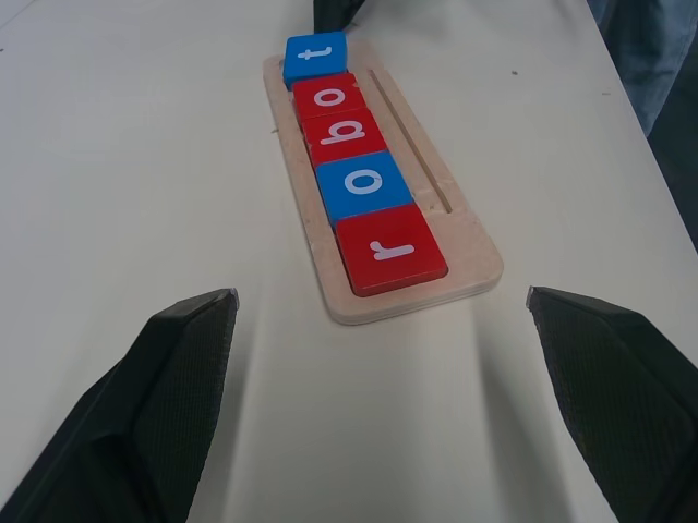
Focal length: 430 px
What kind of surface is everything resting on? A white tabletop
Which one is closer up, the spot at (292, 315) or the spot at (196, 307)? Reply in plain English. When the spot at (292, 315) and the spot at (196, 307) are compared by distance to the camera, the closer is the spot at (196, 307).
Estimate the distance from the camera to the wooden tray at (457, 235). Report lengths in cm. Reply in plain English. In this image, the depth of the wooden tray at (457, 235) is roughly 14.9 cm.
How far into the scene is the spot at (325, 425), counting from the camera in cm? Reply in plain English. The distance between the lens and the spot at (325, 425) is 12.0 cm.
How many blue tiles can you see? Two blue tiles
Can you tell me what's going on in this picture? A wooden tray holding a row of red and blue letter tiles sits on a white surface, with dark gripper fingers in the foreground.
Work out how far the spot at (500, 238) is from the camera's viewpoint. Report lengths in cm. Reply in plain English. Seen from the camera, the spot at (500, 238) lies at a depth of 15.5 cm.
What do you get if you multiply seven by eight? Seven times eight is fifty-six.
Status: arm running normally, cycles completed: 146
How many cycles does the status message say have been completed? 146 cycles
